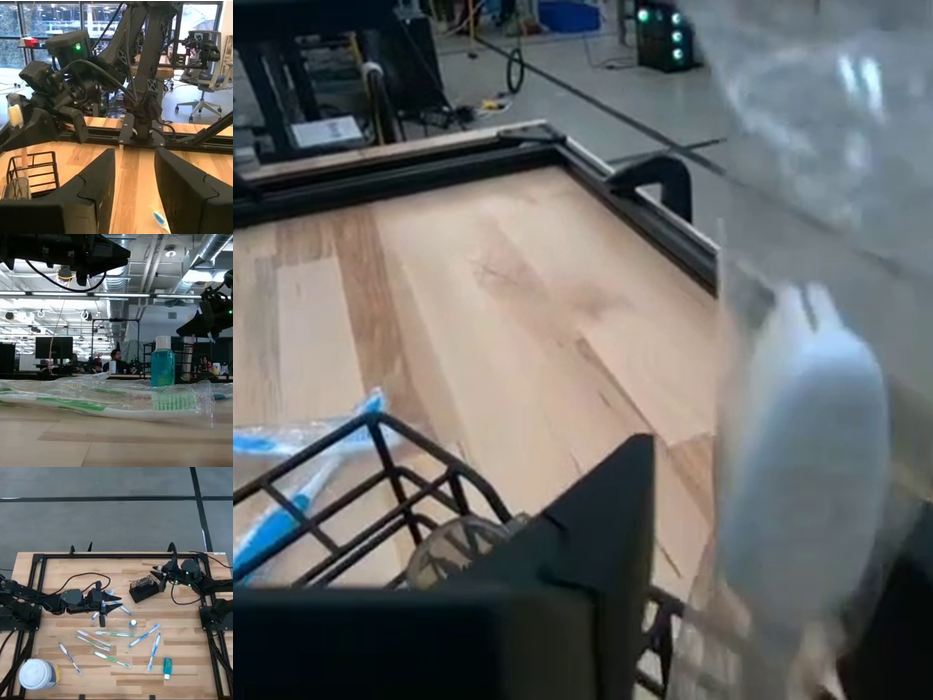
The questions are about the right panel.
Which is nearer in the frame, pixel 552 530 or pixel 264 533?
pixel 552 530

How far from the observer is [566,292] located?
453mm

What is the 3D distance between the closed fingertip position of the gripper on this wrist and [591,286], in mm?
354

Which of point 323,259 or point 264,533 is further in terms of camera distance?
point 323,259

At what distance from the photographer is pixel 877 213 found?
0.065 metres

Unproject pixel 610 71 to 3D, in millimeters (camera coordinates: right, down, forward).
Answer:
(228, -2152, 4872)

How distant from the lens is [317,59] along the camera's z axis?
363.1 cm

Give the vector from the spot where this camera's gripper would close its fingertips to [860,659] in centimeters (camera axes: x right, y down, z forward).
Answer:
(0.9, 1.9, -3.4)

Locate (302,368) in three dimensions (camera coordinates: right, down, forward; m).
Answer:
(-0.168, 0.011, 0.407)

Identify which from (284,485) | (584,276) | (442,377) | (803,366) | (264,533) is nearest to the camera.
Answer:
(803,366)

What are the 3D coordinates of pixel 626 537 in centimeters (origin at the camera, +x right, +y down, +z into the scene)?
(0.5, 2.1, 7.2)

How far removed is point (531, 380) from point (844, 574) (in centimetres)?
31.4

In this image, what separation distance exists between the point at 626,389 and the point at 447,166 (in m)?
0.387

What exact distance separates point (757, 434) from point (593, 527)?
23 mm

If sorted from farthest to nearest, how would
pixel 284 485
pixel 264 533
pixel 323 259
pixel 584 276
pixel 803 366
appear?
pixel 323 259 → pixel 584 276 → pixel 284 485 → pixel 264 533 → pixel 803 366

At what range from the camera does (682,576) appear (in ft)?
0.827

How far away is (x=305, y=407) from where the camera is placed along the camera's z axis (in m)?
0.373

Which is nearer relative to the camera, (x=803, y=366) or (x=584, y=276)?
(x=803, y=366)

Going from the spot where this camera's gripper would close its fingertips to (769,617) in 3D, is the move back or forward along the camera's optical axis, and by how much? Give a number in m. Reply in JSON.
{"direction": "back", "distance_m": 0.039}

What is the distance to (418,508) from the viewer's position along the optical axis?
300 mm

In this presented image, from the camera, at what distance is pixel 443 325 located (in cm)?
43.1

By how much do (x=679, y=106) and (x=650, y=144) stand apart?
791mm

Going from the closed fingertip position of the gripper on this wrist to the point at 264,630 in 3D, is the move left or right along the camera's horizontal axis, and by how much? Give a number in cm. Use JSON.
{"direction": "left", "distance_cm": 4.2}

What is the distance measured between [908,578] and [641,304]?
0.371 metres

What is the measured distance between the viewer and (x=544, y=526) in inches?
2.88

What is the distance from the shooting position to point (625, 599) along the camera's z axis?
0.073 m
